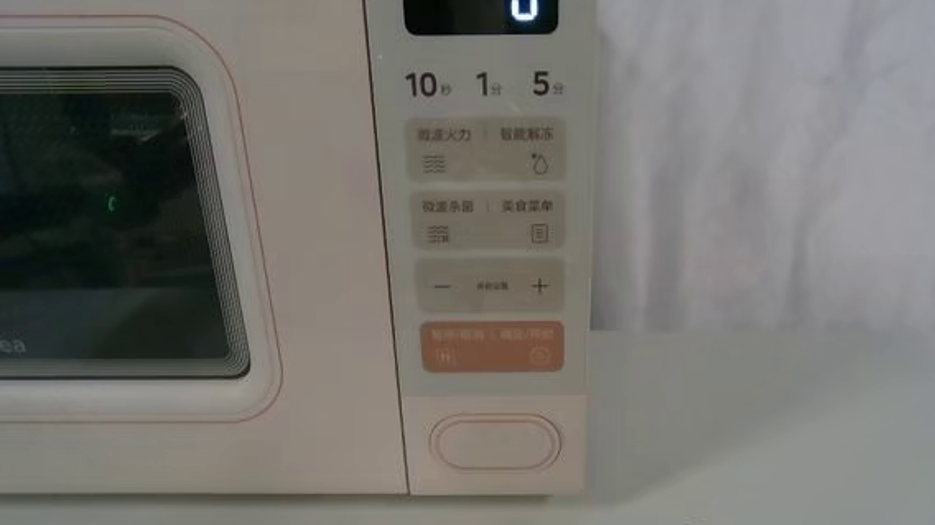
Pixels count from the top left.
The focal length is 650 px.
how long the large cream button located at x=496, y=441 in real life
Tell me briefly. around 2.2 inches
Give the depth of the large cream button located at x=496, y=441 relative to the camera. Tell me briefly. 11.2 inches from the camera.
